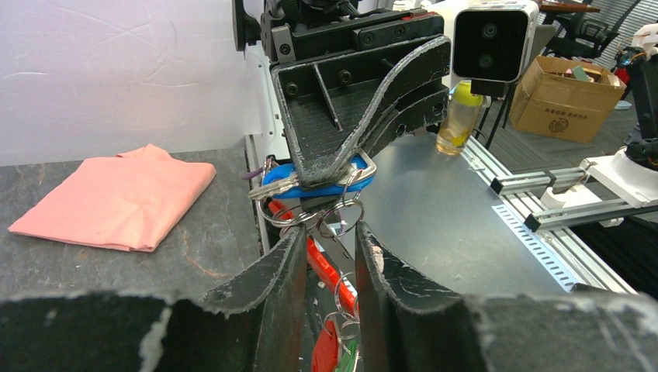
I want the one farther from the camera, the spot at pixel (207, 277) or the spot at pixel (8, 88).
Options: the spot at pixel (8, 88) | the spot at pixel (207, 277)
the spot at pixel (8, 88)
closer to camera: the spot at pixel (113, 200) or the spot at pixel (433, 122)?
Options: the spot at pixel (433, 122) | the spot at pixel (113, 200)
the spot at pixel (433, 122)
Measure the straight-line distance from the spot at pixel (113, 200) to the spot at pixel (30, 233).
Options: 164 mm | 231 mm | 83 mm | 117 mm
117 mm
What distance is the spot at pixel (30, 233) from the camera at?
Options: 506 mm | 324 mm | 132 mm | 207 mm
506 mm
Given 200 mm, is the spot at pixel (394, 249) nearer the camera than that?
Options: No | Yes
No
